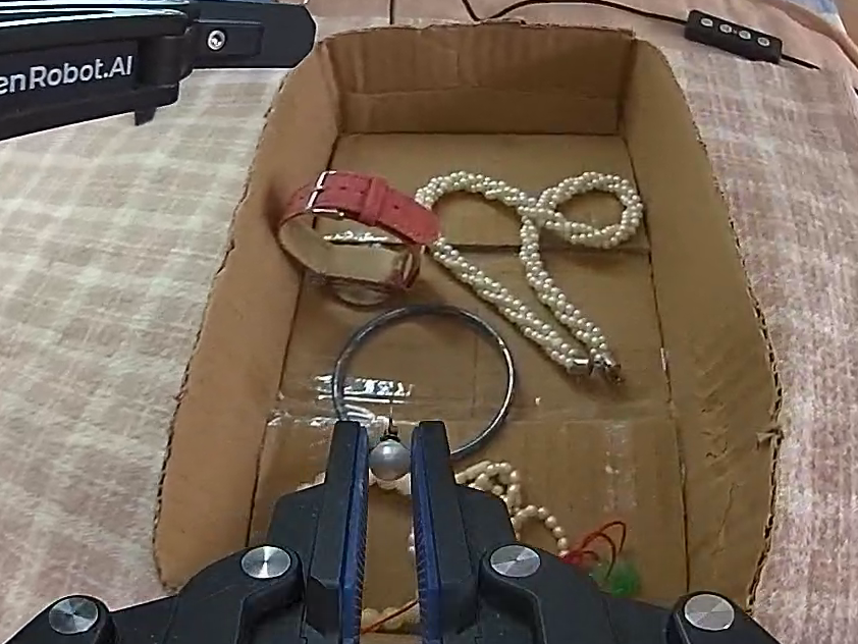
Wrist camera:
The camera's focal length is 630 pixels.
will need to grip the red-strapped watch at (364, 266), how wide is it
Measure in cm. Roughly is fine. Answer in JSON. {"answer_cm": 6}
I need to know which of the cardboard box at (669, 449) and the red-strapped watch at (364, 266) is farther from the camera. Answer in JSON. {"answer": "red-strapped watch"}
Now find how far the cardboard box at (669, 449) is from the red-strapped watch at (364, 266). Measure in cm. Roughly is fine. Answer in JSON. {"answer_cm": 14}
